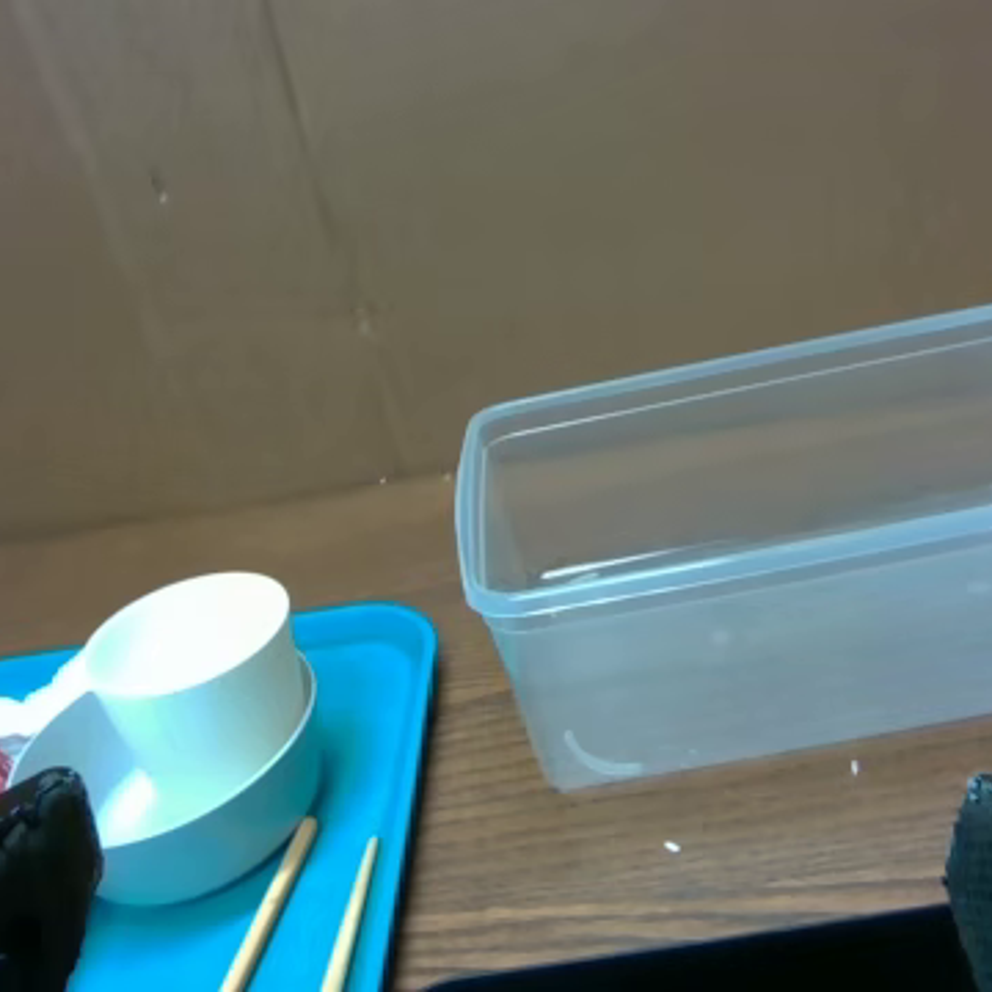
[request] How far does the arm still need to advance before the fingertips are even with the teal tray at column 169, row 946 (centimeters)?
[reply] Looks like 14.6 centimeters.
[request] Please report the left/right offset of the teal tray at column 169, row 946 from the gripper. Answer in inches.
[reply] Roughly 4.9 inches to the left.
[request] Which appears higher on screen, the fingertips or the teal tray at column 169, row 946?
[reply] In the frame, the fingertips appear higher than the teal tray at column 169, row 946.
